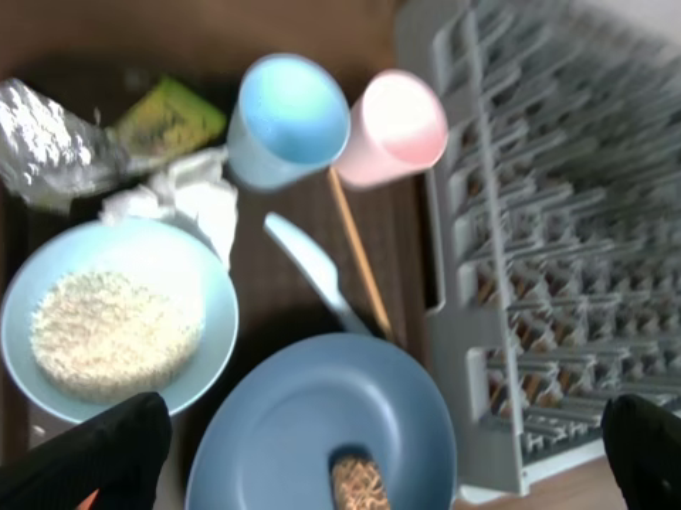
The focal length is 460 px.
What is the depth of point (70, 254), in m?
0.262
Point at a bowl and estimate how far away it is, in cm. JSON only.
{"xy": [142, 248], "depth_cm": 28.3}
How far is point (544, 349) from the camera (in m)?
0.491
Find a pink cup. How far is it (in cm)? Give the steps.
Location: (397, 132)
Edges: (352, 120), (443, 150)
Apparent size = √((443 − 352)² + (150 − 120)²) = 96 px
True size ≈ 7.5 cm
Depth = focal length × true size ÷ apparent size = 460 × 7.5 ÷ 96 = 35.9 cm
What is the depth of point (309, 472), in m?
0.341
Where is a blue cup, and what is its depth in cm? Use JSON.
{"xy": [288, 135], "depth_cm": 33.2}
